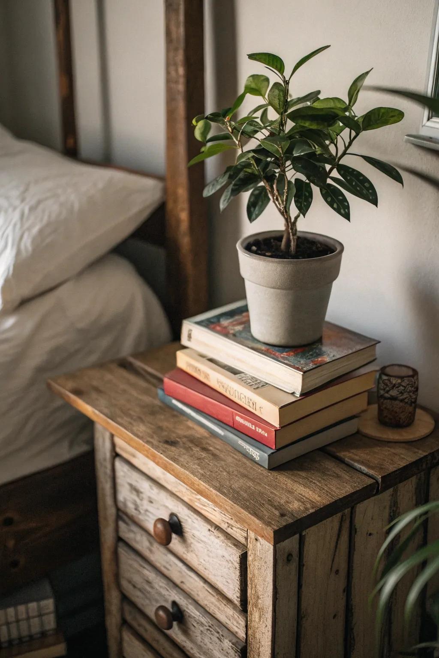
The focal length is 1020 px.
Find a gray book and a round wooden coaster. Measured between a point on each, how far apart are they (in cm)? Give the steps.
Gray book: at (256, 447), depth: about 119.9 cm
Round wooden coaster: at (395, 432), depth: about 125.0 cm
Difference in the image plane: about 17.2 cm
Depth difference = 125.0 - 119.9 = 5.1 cm
Total distance = sqrt(difference in the image plane^2 + depth difference^2) = sqrt(17.2^2 + 5.1^2) = 17.9 cm
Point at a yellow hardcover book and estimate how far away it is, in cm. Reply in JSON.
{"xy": [269, 394], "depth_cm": 120.4}
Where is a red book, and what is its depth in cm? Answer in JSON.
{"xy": [250, 419], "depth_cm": 120.6}
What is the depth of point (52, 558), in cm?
153.4
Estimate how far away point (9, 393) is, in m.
1.44
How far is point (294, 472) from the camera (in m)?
1.18
